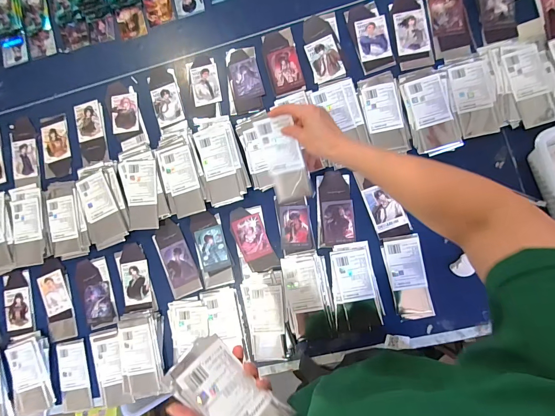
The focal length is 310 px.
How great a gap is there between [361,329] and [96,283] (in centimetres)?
61.5

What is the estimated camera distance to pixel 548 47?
0.635m

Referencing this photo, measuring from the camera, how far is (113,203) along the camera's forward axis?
28.18 inches

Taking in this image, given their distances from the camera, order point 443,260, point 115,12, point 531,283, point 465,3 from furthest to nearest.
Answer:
point 115,12
point 465,3
point 443,260
point 531,283

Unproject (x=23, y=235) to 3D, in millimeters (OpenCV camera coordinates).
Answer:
(-611, 66, 746)

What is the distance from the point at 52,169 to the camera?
31.11 inches

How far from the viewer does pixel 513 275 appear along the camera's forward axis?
0.824ft

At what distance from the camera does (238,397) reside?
0.374 meters

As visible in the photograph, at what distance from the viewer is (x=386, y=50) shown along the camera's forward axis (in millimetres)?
694

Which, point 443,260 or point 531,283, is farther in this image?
point 443,260

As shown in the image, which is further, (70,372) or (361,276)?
(70,372)

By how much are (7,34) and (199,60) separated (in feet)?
1.859

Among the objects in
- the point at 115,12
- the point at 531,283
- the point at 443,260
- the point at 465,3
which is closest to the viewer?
the point at 531,283

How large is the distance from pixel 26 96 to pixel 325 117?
85.2 centimetres

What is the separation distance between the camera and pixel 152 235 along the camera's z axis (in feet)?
2.383

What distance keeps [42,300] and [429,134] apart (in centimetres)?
97.2

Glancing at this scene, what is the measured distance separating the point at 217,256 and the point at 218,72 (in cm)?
43.8

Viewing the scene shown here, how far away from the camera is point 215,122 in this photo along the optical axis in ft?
2.321

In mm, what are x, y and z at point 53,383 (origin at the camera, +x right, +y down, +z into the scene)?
(-529, 415, 731)

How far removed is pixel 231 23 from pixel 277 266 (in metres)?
0.609

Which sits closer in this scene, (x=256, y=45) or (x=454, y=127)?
(x=454, y=127)

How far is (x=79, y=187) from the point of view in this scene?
72.4cm

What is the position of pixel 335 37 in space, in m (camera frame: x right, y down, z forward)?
(0.132, -0.390, 0.710)
